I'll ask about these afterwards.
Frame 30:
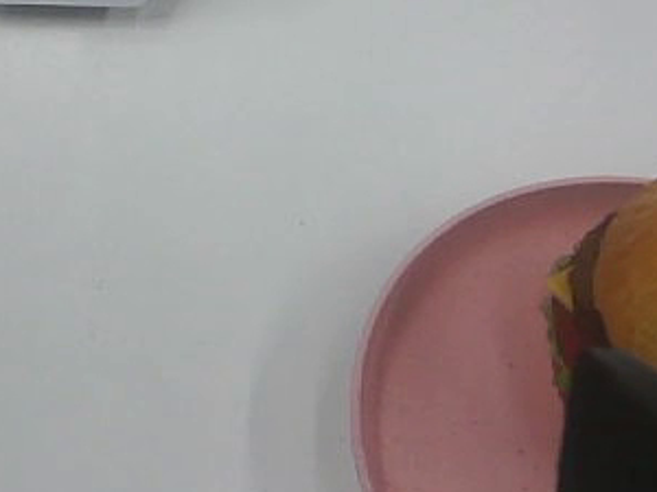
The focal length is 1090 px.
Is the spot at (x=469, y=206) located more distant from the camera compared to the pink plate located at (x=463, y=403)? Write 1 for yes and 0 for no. 1
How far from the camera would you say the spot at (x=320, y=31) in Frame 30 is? Depth: 52 centimetres.
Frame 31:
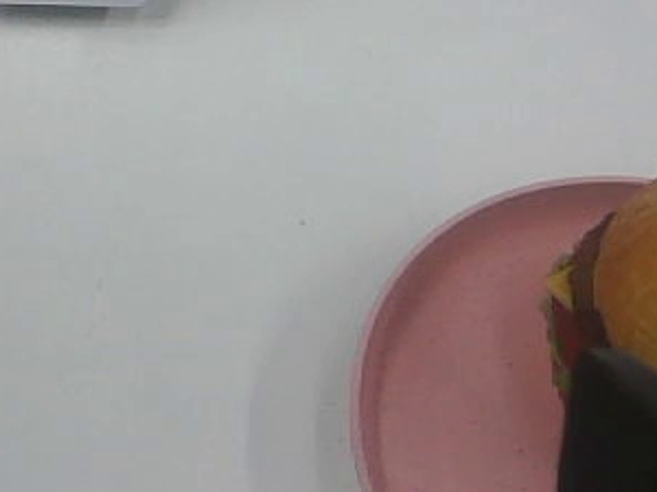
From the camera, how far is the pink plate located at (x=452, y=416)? About 38 centimetres.
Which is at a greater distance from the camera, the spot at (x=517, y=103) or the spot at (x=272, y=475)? The spot at (x=517, y=103), by depth.
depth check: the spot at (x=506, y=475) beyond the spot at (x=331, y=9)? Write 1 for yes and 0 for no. 0
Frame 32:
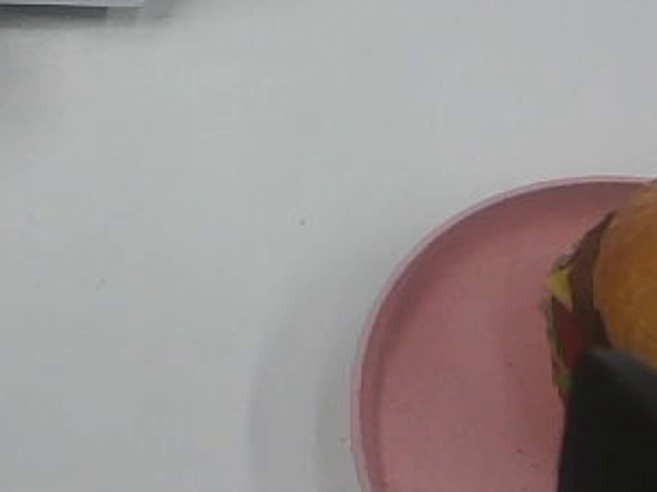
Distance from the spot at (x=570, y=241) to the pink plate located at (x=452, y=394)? Roughly 8 centimetres.
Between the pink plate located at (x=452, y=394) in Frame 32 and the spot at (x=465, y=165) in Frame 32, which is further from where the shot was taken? The spot at (x=465, y=165) in Frame 32 is further away.
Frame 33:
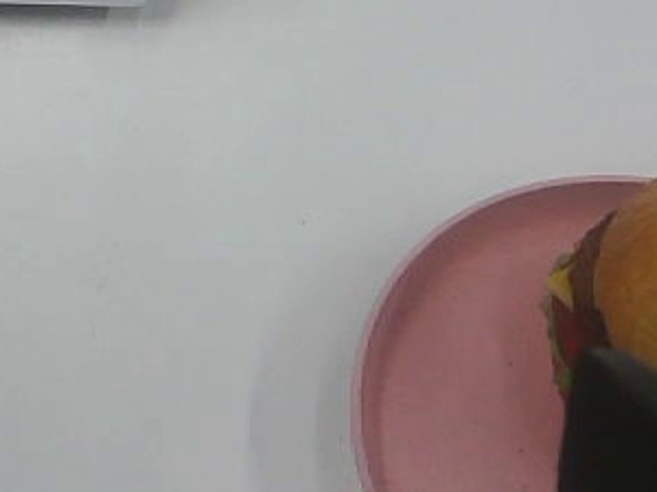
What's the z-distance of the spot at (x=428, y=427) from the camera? The depth is 38 centimetres.
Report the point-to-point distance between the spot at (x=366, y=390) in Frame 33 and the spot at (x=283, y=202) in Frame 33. Best guess: 11 centimetres.
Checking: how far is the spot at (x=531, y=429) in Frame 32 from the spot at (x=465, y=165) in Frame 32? It comes to 13 centimetres.
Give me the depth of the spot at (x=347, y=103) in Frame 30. Depth: 49 centimetres.
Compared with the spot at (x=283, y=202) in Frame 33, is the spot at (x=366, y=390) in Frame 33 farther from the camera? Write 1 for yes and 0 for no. 0
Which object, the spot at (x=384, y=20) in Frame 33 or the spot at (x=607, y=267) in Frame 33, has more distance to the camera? The spot at (x=384, y=20) in Frame 33, by depth.
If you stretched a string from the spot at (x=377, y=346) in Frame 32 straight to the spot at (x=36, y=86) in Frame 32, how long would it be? It comes to 21 centimetres.
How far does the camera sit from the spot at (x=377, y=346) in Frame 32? Maybe 39 centimetres.
